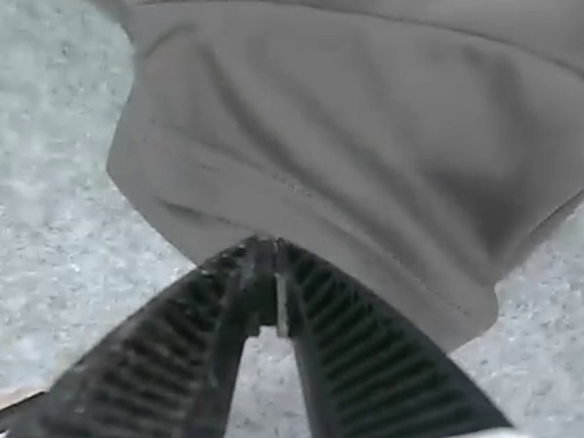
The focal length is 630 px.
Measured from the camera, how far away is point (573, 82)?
17.3 cm

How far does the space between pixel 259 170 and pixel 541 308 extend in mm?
99

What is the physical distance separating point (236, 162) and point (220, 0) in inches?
1.73

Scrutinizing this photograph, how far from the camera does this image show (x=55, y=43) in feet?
0.542

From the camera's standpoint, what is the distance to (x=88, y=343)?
0.196 meters

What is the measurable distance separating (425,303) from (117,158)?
99 mm

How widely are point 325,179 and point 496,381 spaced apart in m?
0.090

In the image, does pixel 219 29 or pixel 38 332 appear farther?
pixel 38 332

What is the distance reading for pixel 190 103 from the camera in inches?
6.76

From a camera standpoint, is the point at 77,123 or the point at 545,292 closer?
the point at 77,123

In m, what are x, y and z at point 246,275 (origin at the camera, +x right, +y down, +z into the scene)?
(-0.009, 0.011, 0.120)

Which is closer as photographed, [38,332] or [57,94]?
[57,94]

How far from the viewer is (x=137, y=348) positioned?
0.326 ft

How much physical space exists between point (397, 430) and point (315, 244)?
10.1cm

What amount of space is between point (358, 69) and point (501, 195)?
0.057m

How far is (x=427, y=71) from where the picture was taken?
0.171 metres

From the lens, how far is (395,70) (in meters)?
0.170

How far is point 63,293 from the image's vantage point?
0.623 feet

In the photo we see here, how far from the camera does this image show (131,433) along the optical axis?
85mm

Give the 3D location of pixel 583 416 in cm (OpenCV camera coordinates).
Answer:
(9.7, 6.6, 21.4)

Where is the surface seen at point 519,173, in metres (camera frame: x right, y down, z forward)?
(0.066, -0.013, 0.182)
